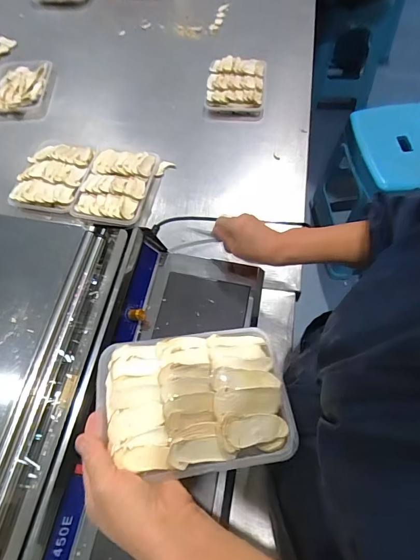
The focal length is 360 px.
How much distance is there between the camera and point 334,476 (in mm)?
229

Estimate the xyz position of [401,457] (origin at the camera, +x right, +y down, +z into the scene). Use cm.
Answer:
(10.0, 9.2, 18.7)

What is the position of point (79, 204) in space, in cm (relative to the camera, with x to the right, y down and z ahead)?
(-24.6, -14.2, 67.7)

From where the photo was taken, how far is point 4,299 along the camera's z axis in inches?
19.74

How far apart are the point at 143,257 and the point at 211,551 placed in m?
0.38

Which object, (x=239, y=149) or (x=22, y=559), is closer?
(x=22, y=559)

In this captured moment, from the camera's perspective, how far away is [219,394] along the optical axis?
0.34 metres

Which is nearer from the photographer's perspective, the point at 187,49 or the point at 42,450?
the point at 42,450

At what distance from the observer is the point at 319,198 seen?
152.3 centimetres

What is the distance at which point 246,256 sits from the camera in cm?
50.6

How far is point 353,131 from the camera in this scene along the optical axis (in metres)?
1.20

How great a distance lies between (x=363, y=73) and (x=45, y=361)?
6.500 feet

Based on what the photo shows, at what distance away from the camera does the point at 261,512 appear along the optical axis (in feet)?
1.51

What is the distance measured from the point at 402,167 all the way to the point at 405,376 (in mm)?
1281

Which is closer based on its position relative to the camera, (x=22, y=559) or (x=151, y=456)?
(x=151, y=456)

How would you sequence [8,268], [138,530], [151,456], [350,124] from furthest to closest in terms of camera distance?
[350,124], [8,268], [151,456], [138,530]

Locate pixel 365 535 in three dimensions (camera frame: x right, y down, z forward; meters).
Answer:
(0.090, 0.148, 0.207)

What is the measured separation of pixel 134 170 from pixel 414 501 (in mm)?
665

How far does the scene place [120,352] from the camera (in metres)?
0.37

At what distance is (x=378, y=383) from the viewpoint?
203 mm

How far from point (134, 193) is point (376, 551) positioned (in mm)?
613

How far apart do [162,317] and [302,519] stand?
293mm

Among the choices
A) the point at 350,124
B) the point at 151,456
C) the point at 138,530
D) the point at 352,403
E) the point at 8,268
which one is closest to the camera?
the point at 352,403
